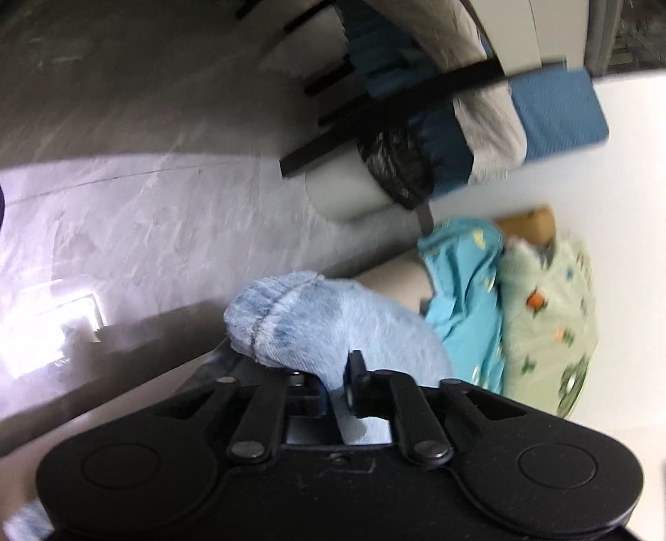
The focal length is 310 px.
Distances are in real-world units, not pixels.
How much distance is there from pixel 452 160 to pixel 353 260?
0.391 meters

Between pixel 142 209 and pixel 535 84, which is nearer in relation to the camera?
pixel 142 209

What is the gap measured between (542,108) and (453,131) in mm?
462

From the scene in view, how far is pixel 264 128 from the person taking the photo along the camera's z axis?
0.684 metres

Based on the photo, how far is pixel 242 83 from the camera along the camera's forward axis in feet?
2.103

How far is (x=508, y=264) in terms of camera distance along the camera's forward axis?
54.5 centimetres

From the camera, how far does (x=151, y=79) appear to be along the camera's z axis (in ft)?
1.483

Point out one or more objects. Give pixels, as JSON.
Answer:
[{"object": "worktop", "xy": [624, 158]}]

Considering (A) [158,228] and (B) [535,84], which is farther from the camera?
(B) [535,84]

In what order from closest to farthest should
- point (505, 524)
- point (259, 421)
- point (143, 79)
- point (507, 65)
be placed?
point (505, 524), point (259, 421), point (507, 65), point (143, 79)

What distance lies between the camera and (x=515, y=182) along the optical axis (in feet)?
3.143

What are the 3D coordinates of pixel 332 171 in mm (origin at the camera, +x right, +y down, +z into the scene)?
(-19, -270, 701)

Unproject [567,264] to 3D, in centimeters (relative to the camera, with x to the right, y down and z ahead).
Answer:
(59.4, -5.4, 65.1)

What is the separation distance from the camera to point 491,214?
1048mm

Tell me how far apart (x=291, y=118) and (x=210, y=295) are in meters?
0.542

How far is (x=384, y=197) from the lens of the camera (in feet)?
2.237

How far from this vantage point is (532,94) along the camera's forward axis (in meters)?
0.732

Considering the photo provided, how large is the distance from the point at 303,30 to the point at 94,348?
3.888 feet
